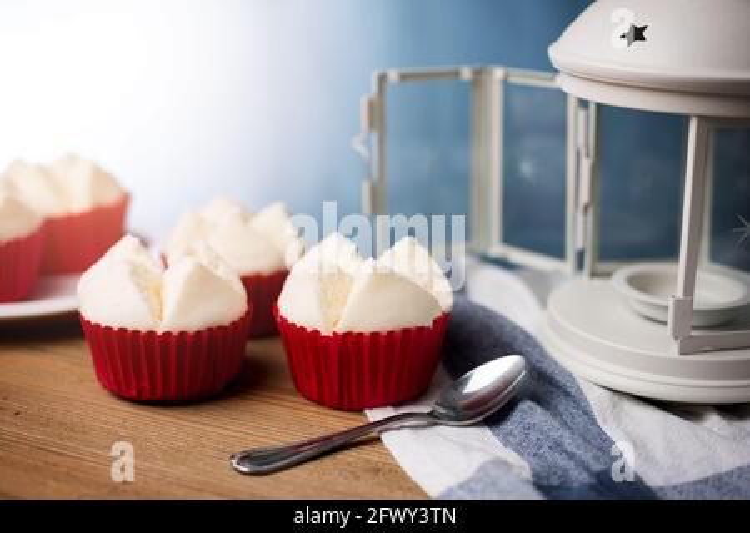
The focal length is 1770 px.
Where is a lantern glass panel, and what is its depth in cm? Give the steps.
Position in the image: (534, 169)
Edges: (532, 87), (535, 250)
Size in the image = √((535 − 532)² + (250 − 87)²) = 163 px
True size ≈ 7.8 cm
Distance = focal length × true size ÷ size in the image = 1770 × 7.8 ÷ 163 = 84.7 cm
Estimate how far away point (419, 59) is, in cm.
89.5
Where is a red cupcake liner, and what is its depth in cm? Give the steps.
Position in the image: (167, 360)
Edges: (94, 362), (244, 357)
Size in the image = √((244 − 94)² + (362 − 357)²) = 150 px
True size ≈ 6.0 cm
Distance = focal length × true size ÷ size in the image = 1770 × 6.0 ÷ 150 = 70.8 cm
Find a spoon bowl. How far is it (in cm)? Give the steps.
Position in the image: (480, 390)
Edges: (435, 417), (525, 363)
Size in the image = √((525 − 435)² + (417 − 363)²) = 105 px
True size ≈ 4.2 cm
Distance = focal length × true size ÷ size in the image = 1770 × 4.2 ÷ 105 = 70.8 cm
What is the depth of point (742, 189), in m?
0.83
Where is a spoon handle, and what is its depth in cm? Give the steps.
Position in the image: (314, 445)
Edges: (232, 467), (429, 415)
Size in the image = √((429 − 232)² + (467 − 415)²) = 204 px
True size ≈ 7.7 cm
Distance = focal length × true size ÷ size in the image = 1770 × 7.7 ÷ 204 = 66.8 cm
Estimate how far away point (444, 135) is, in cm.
84.7
